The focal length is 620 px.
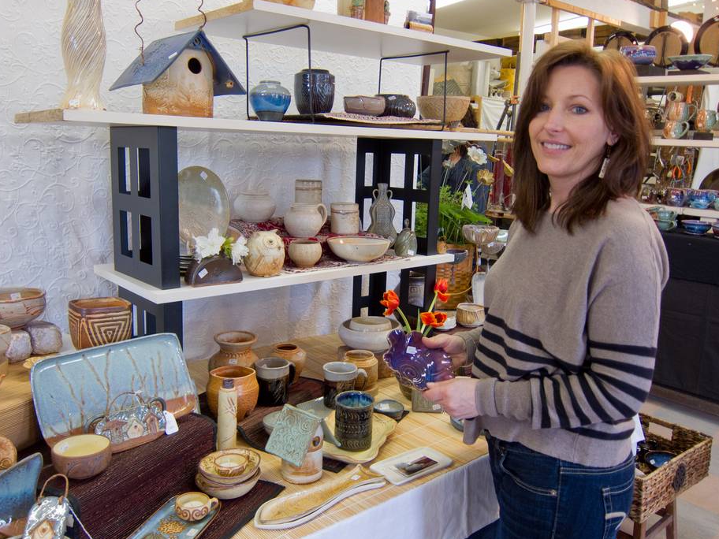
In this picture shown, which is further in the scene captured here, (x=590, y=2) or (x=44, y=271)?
(x=590, y=2)

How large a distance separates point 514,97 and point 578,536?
9.56 feet

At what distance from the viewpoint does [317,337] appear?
2399mm

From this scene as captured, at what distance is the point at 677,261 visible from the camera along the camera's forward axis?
323cm

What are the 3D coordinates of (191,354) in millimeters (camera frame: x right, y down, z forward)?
(-571, 290, 2110)

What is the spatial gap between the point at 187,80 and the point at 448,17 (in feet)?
22.4

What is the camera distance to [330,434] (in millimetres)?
1505

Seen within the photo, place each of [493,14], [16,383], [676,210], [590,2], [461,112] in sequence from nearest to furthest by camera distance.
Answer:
1. [16,383]
2. [461,112]
3. [676,210]
4. [590,2]
5. [493,14]

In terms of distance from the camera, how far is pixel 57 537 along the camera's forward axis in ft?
3.06

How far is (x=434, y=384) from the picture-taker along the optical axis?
4.08 ft

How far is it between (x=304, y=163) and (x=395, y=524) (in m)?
1.36

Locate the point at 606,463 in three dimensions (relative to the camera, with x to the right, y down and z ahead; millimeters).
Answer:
(432, 339, 1086)

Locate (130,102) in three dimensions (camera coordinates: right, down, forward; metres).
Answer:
(-0.67, -0.49, 1.81)

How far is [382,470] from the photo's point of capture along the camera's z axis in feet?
4.55

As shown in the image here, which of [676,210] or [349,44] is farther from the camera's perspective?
[676,210]

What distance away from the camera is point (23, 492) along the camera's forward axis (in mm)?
992

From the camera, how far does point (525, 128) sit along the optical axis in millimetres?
1235

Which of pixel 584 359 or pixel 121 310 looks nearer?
pixel 584 359

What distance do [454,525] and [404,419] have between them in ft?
1.09

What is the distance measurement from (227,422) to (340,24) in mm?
1052

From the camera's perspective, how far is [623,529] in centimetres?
216

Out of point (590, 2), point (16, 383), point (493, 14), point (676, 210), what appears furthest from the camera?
point (493, 14)

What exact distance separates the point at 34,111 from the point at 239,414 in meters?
0.89
